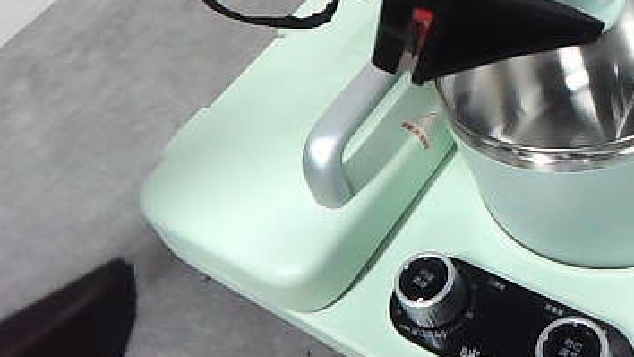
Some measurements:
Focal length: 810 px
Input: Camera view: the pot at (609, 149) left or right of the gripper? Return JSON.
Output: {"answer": "right"}
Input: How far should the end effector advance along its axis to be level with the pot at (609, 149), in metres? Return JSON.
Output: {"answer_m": 0.204}
